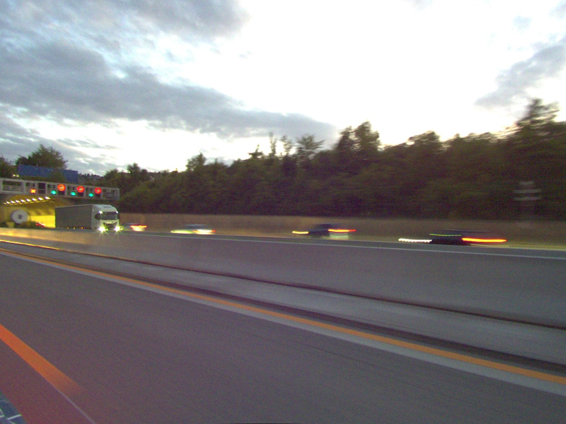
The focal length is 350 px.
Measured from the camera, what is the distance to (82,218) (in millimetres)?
46494

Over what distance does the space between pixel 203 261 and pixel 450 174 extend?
109ft

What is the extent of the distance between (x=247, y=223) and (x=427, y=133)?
85.0ft

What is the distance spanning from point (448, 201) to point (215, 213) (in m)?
33.1

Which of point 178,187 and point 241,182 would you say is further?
point 178,187

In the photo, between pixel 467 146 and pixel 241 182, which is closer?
pixel 467 146

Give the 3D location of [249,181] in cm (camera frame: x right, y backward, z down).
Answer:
(-532, -5604, -480)

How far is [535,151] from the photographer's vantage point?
3588cm

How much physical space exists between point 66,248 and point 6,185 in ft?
267

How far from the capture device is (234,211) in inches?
2052

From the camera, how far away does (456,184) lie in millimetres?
34252

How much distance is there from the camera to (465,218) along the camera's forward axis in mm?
32252

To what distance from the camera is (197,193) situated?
210 feet

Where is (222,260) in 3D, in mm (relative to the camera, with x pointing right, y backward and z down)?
(-1460, -8381, 1126)

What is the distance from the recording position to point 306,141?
2386 inches

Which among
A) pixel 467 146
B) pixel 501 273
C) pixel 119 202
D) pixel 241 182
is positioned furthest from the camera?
pixel 119 202

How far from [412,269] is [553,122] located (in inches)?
1561

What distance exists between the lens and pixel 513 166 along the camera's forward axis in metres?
35.2

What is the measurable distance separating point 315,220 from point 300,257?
109 feet

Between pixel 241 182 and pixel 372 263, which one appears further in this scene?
pixel 241 182

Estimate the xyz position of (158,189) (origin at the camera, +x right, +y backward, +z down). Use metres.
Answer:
(-26.40, -73.53, -4.69)

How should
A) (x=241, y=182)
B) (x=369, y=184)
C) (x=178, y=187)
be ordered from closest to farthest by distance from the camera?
(x=369, y=184), (x=241, y=182), (x=178, y=187)

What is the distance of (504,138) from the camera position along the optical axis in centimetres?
4125
